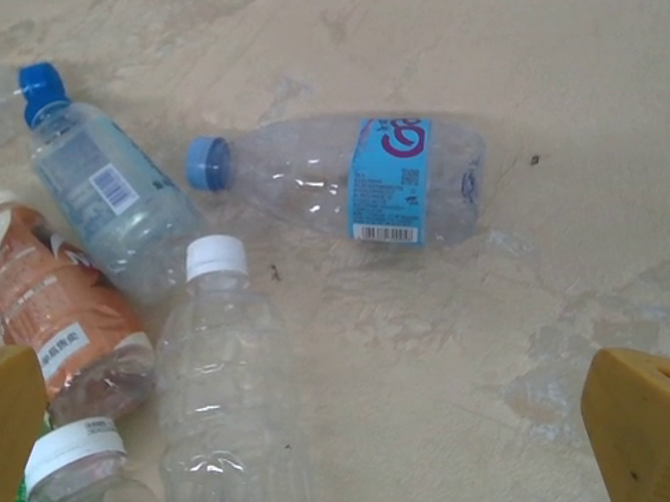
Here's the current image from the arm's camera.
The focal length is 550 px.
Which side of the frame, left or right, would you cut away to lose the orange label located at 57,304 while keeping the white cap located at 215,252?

left

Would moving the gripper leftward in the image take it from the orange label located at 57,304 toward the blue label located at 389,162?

no

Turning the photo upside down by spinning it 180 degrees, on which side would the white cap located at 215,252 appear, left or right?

right

